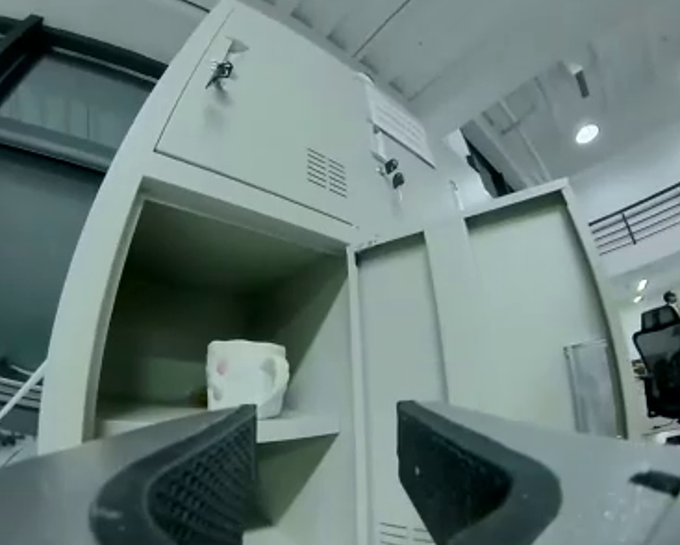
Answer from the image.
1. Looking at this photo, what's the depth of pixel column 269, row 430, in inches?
10.4 in
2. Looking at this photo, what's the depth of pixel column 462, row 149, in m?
2.642 m
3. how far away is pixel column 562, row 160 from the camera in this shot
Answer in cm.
475.2 cm
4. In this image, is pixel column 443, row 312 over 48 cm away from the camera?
No
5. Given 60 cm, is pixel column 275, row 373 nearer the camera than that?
Yes
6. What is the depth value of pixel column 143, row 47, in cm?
95.0 cm
